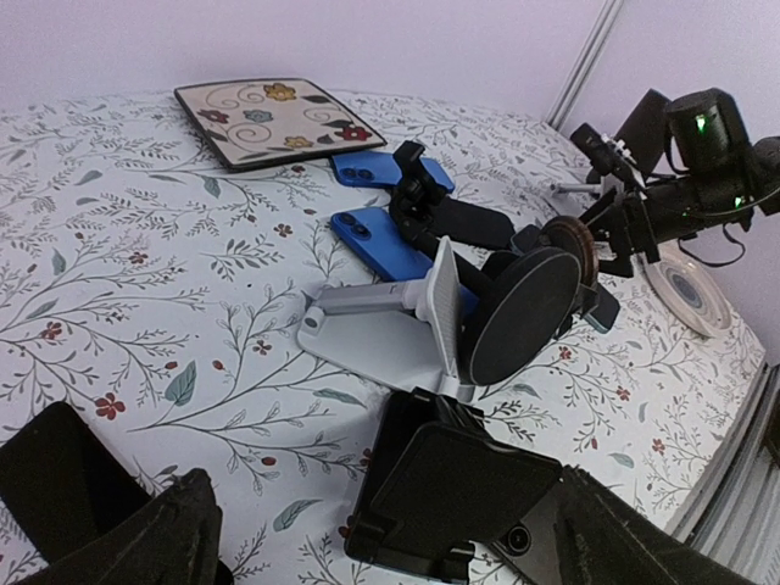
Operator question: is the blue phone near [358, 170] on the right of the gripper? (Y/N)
N
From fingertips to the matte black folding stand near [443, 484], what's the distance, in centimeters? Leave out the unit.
8.2
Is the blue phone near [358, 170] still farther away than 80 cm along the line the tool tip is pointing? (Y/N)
N
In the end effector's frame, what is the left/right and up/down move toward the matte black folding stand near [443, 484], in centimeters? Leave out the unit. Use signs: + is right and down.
2.4, 6.1
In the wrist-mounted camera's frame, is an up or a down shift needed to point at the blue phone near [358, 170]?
up
